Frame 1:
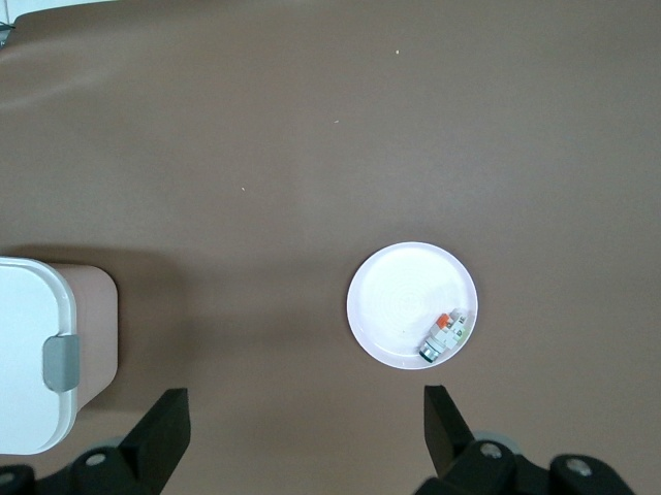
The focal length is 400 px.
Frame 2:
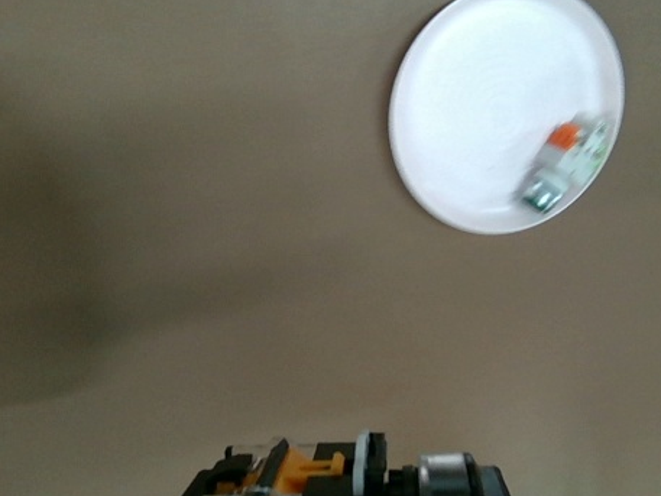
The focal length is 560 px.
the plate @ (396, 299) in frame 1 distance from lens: 58.3 centimetres
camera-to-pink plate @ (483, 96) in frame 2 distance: 42.5 centimetres
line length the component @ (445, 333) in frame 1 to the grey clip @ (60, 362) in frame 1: 48.3 centimetres
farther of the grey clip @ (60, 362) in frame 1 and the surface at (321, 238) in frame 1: the surface at (321, 238) in frame 1
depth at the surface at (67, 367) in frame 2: 47.3 centimetres
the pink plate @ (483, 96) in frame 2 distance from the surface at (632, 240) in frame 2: 19.8 centimetres
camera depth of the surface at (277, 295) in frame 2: 46.8 centimetres
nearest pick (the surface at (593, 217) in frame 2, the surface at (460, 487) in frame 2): the surface at (460, 487) in frame 2
